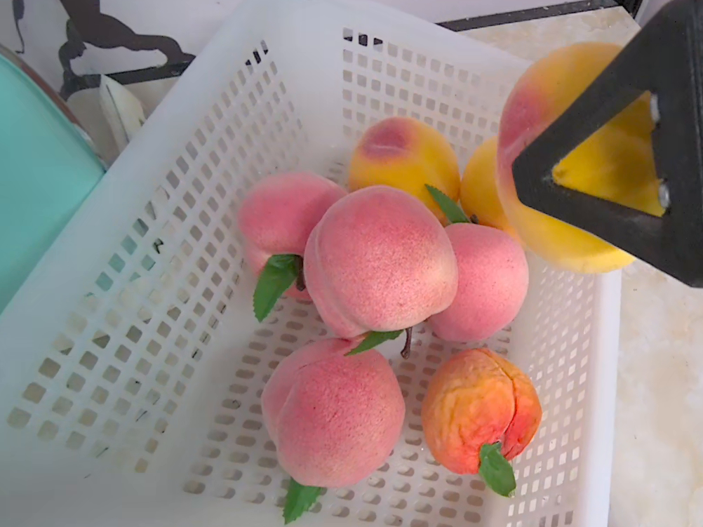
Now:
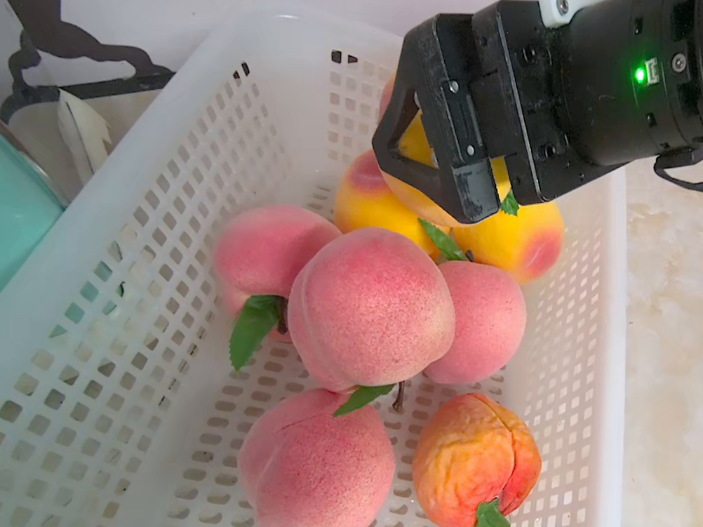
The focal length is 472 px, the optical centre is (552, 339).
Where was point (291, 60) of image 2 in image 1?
[307, 39]
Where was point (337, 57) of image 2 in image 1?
[348, 35]
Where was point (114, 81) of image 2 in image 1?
[148, 68]
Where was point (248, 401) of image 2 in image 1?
[272, 355]
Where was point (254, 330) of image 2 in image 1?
[275, 286]
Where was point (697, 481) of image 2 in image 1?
[699, 440]
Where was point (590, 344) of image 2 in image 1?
[588, 299]
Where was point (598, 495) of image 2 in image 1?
[591, 434]
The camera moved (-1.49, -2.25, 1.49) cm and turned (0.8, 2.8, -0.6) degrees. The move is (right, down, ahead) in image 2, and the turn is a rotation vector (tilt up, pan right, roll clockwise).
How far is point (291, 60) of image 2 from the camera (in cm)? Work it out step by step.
Match in image 1: (307, 39)
Lens distortion: small, but non-square pixels can throw off triangulation
Estimated depth ≈ 30.7 cm
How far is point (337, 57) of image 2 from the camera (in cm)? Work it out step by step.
Match in image 1: (348, 35)
Lens distortion: small, but non-square pixels can throw off triangulation
Estimated depth ≈ 31.7 cm
